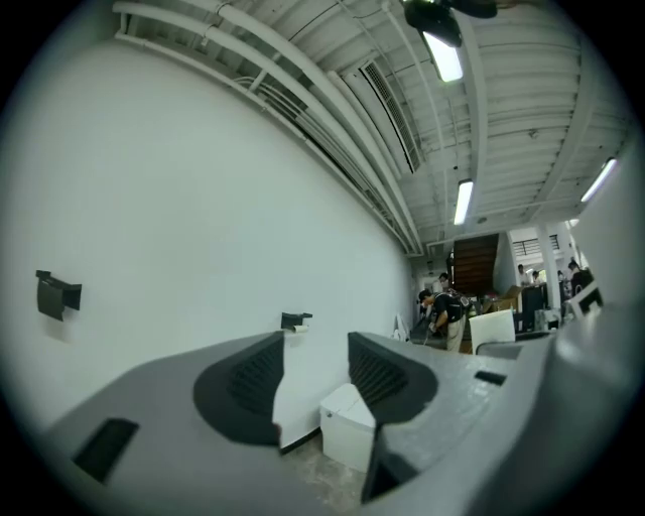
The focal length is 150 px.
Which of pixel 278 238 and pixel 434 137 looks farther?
pixel 434 137

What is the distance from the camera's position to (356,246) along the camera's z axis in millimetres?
1672

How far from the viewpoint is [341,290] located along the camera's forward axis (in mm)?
1334

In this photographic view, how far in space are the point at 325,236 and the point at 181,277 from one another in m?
1.01

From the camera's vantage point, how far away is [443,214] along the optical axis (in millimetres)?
2504

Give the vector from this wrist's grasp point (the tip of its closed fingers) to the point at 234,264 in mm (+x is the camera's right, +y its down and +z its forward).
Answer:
(-440, -23, 572)

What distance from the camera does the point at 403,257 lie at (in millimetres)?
3798

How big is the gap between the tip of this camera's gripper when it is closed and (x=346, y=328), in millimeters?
1372

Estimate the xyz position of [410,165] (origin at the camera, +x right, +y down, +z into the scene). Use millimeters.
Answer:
(964, -1018, 1379)

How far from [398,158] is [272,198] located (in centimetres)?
141.4

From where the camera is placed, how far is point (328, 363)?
1080 mm

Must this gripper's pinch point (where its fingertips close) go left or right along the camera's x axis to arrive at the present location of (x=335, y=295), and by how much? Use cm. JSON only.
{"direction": "right", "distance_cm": 9.6}

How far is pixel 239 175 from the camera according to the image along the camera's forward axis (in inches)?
29.05

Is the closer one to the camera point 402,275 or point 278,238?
point 278,238

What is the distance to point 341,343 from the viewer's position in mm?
1240

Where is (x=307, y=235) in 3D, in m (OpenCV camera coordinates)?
(-0.109, -0.170, 1.103)

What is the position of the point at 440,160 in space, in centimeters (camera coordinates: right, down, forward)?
(151.5, -125.7, 145.6)

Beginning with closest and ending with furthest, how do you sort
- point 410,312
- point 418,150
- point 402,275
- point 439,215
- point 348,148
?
1. point 348,148
2. point 418,150
3. point 439,215
4. point 402,275
5. point 410,312

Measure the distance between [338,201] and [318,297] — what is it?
0.99m

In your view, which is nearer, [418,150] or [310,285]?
[310,285]

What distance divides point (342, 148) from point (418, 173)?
4.108 feet

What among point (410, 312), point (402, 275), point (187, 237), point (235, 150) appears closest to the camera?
point (187, 237)

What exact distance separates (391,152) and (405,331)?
111.36 inches

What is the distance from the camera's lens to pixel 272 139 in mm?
934

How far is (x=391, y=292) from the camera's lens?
2.55 meters

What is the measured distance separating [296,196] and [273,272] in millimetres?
592

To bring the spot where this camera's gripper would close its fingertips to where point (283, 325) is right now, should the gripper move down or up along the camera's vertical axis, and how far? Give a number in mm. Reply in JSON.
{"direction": "down", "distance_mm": 337}
